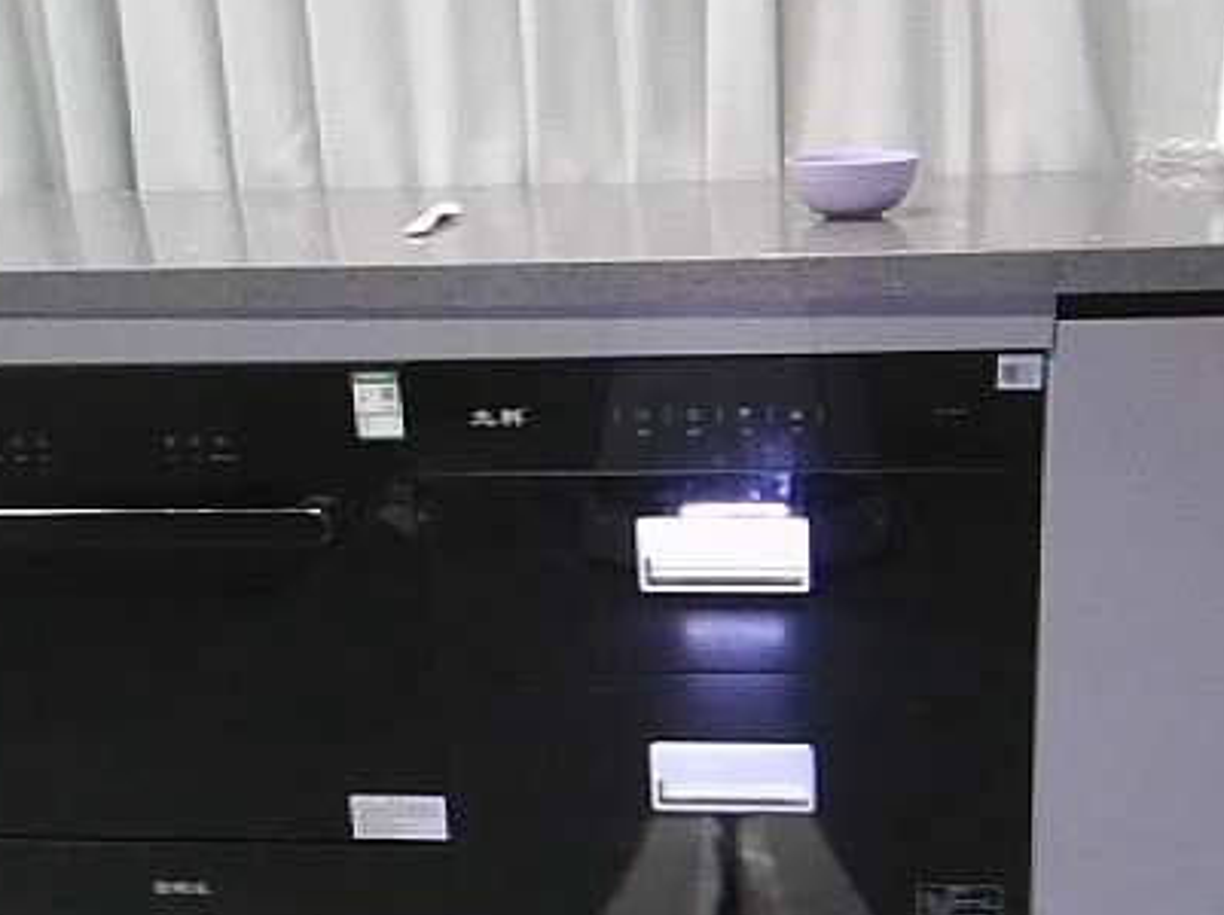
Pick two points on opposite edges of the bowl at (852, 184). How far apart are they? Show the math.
Real size ≈ 11.2 cm
Edges: (795, 184), (911, 184)
Size in pixels = 911 - 795 = 116 px
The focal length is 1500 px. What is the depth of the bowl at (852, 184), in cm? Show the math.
Distance = focal length · real size / size in pixels = 1500 · 11.2 / 116 = 144.8 cm
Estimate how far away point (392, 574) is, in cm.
144.2
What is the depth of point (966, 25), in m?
1.829
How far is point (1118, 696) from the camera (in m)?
1.407
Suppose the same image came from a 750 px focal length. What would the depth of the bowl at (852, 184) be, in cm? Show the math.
Distance = focal length · real size / size in pixels = 750 · 11.2 / 116 = 72.4 cm
